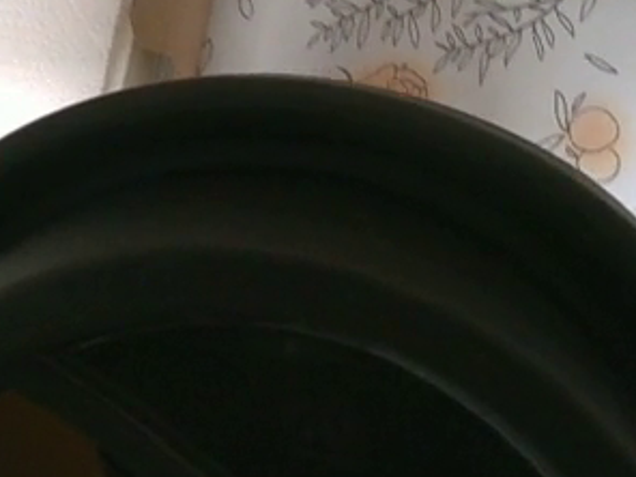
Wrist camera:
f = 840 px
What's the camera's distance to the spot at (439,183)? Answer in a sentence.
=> The depth is 7.1 centimetres.
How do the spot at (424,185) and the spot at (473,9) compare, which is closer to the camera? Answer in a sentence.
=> I'd say the spot at (424,185).
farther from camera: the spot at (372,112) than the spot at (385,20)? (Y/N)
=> N
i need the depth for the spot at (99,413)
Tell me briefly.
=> Maybe 6.5 centimetres.
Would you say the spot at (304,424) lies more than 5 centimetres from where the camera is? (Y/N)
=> Y
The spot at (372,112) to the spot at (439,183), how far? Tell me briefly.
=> ~0.8 centimetres
